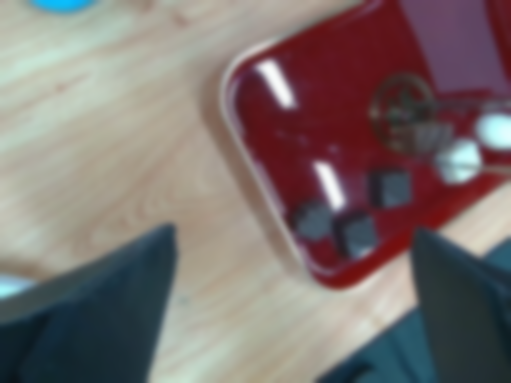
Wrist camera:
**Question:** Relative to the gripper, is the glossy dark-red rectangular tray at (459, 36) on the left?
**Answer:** No.

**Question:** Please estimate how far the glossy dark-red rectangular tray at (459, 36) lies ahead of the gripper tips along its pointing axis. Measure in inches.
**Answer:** 8.0 inches.

